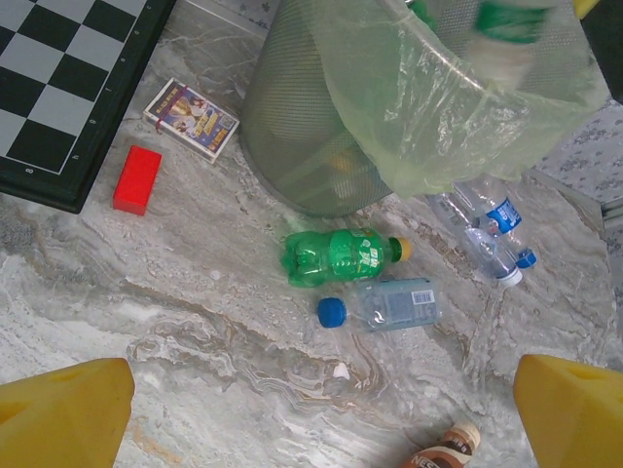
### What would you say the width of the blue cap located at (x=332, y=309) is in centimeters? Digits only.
3.2

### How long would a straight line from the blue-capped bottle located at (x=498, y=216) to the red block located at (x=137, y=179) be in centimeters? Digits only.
48.5

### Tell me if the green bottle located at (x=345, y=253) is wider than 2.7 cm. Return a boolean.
true

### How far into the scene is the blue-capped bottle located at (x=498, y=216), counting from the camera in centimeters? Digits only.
56.3

